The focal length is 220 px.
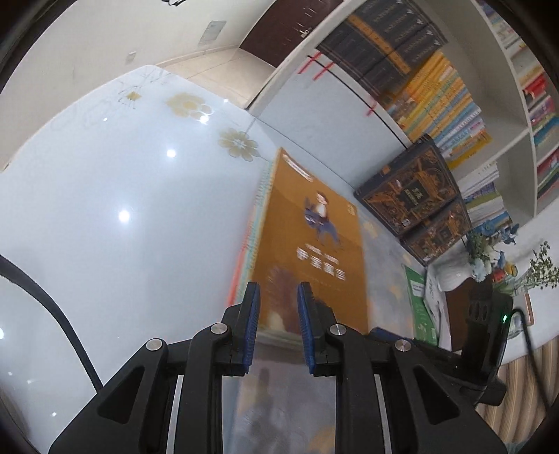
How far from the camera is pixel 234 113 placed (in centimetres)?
35.9

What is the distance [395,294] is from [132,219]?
0.468 metres

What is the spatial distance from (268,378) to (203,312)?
8.9 cm

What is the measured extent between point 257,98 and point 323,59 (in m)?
0.151

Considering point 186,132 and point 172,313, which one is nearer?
point 172,313

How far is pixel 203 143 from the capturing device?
273 millimetres

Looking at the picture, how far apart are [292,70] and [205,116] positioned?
0.578ft

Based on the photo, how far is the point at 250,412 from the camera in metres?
0.144

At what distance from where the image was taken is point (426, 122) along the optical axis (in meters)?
0.363

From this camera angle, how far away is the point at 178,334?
15.2 centimetres

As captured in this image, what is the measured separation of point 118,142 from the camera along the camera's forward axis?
0.193 meters

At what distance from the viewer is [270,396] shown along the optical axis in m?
0.162

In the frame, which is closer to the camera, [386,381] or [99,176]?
[386,381]

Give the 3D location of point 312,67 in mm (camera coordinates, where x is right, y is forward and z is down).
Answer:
(62, 294, -295)

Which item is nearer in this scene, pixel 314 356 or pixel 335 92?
pixel 314 356

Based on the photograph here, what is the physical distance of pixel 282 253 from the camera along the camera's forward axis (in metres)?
0.193

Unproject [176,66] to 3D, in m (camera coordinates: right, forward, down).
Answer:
(-1.063, 1.553, -1.760)
